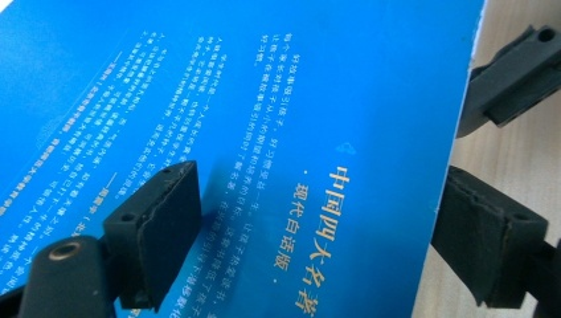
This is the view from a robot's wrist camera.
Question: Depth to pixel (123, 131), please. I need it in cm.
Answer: 14.6

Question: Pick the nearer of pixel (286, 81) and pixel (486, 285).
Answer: pixel (486, 285)

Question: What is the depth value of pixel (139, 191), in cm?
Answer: 7.2

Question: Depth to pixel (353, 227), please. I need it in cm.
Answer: 8.1

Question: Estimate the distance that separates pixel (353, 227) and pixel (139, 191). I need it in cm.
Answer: 5.8

